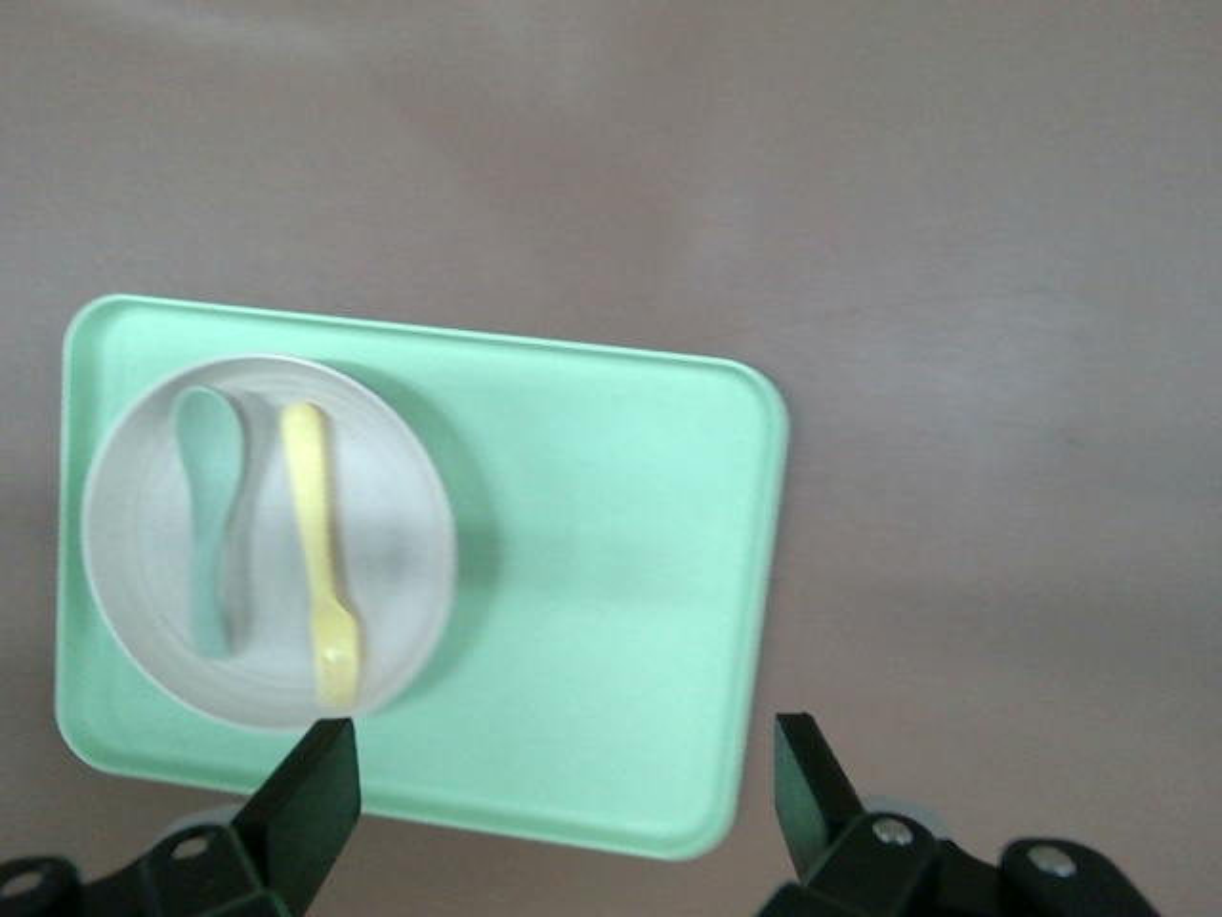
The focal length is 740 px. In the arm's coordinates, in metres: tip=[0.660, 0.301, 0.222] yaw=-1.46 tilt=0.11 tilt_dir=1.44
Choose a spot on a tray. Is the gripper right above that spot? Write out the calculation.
Tray: at (611, 554)
Spot straight below the gripper: (634, 538)
Offset right in the picture ~ -0.012 m
Offset up in the picture ~ -0.009 m
Picture right, in the arm's axes = (cos(yaw), sin(yaw)) = (cos(-1.46), sin(-1.46)) = (0.111, -0.994)
Picture up, in the arm's axes = (-sin(yaw), cos(yaw)) = (0.994, 0.111)
Move = offset right * picture right + offset up * picture up = -0.012 * (0.111, -0.994) + (-0.009) * (0.994, 0.111) = (-0.010, 0.011) m
New position = tip + move = (0.660, 0.301) + (-0.010, 0.011) = (0.650, 0.312) m
Length of the move = sqrt((-0.010)**2 + 0.011**2) = 0.015 m
Lined up (within 0.02 m)? 0.015 < 0.02, so yes
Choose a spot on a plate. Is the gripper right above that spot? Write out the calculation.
Plate: at (403, 537)
Spot straight below the gripper: (634, 538)
Offset right in the picture ~ -0.122 m
Offset up in the picture ~ 0.000 m
Picture right, in the arm's axes = (cos(yaw), sin(yaw)) = (cos(-1.46), sin(-1.46)) = (0.111, -0.994)
Picture up, in the arm's axes = (-sin(yaw), cos(yaw)) = (0.994, 0.111)
Move = offset right * picture right + offset up * picture up = -0.122 * (0.111, -0.994) + 0.000 * (0.994, 0.111) = (-0.014, 0.121) m
New position = tip + move = (0.660, 0.301) + (-0.014, 0.121) = (0.646, 0.422) m
Length of the move = sqrt((-0.014)**2 + 0.121**2) = 0.122 m
Lined up (within 0.02 m)? 0.122 >= 0.02, so no
